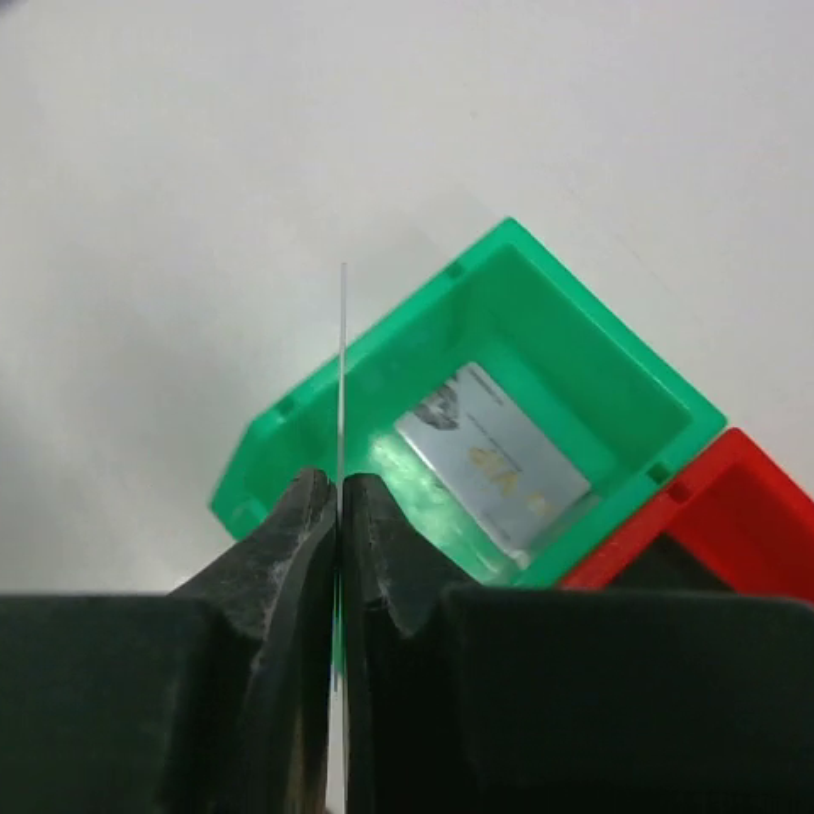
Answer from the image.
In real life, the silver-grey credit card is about 0.085 m long.
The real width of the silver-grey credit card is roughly 0.052 m.
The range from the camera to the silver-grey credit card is 0.319 m.
